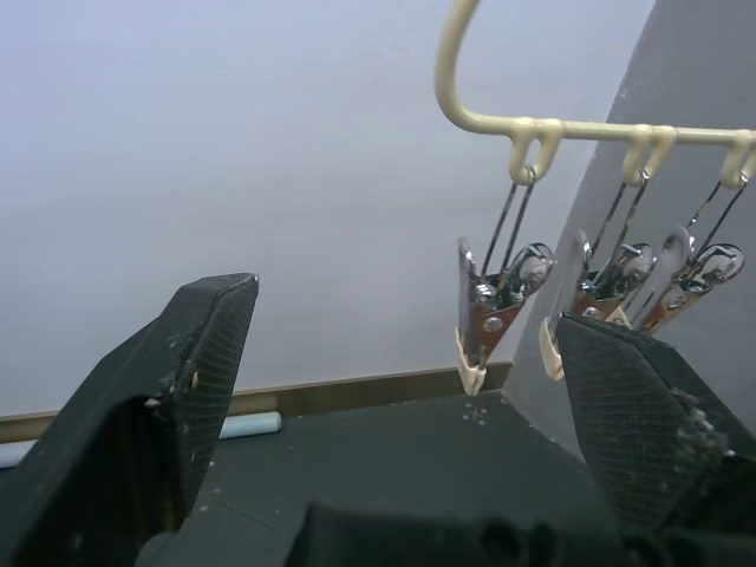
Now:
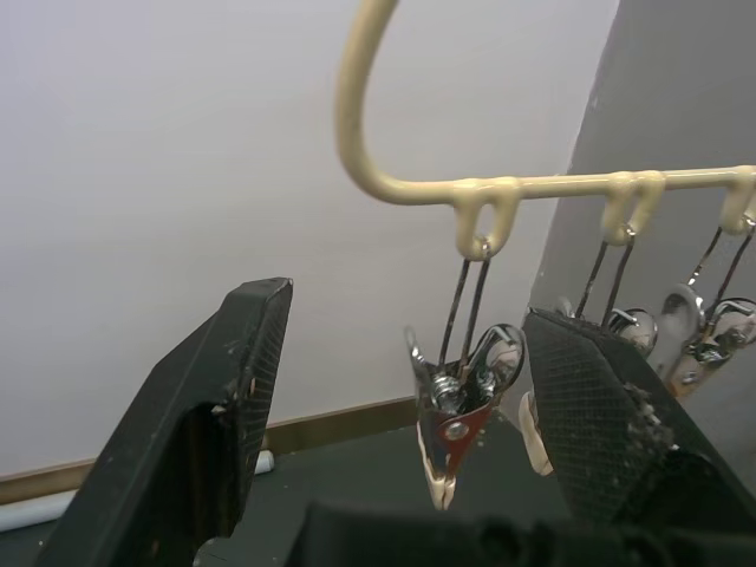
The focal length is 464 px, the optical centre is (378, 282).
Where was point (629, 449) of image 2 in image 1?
on the gripper
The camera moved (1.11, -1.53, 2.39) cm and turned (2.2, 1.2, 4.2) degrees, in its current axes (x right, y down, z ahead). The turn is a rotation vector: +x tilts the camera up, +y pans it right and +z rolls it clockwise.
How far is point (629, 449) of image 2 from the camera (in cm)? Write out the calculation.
In image 1: it moves with the camera, so can't triangulate
Depth ~ 6.7 cm
